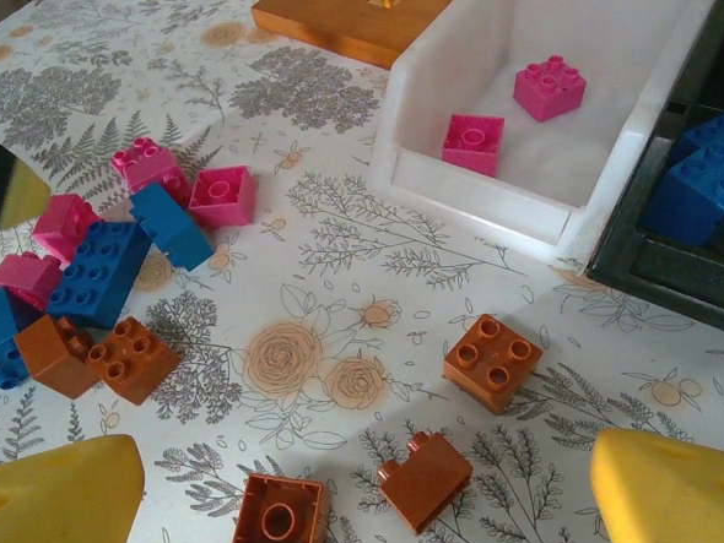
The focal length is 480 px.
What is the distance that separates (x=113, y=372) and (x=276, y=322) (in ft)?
0.272

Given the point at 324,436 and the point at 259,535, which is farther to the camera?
the point at 324,436

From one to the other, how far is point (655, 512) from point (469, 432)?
0.143 m

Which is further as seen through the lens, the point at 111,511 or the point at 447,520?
the point at 447,520

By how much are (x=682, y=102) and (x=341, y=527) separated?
227 mm

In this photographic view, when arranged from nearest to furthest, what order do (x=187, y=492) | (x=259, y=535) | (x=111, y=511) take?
(x=111, y=511) < (x=259, y=535) < (x=187, y=492)

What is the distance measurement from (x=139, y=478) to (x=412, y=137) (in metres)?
0.220

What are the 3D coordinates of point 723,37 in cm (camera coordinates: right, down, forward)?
(16.3, -10.6, 21.5)

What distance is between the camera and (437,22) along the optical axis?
10.07 inches

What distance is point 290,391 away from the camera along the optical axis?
236 millimetres

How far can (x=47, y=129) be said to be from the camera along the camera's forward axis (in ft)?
1.275

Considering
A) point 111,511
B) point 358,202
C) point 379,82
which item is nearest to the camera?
point 111,511

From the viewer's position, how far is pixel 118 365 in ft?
0.762

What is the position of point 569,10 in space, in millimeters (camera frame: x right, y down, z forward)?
(130, -164, 299)

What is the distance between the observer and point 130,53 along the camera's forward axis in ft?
1.432

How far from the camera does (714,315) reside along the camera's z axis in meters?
0.196

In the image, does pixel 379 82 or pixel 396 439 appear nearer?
pixel 396 439

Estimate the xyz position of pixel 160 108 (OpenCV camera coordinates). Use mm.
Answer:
(-162, -131, 382)

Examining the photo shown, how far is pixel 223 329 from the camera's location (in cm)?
26.1

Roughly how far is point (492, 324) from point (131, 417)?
0.184m

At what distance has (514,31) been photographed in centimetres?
32.6

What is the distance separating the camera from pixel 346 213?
0.294 meters

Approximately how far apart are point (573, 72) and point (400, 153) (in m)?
0.138
